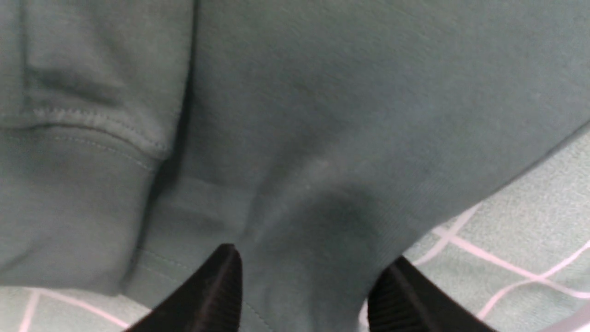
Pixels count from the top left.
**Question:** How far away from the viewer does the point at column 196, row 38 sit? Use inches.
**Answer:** It's about 4.1 in away.

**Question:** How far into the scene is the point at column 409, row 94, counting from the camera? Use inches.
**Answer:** Looks like 4.0 in.

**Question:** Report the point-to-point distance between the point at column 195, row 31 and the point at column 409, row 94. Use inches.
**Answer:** ~2.1 in

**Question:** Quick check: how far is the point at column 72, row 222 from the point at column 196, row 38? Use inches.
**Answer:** It's about 2.5 in.

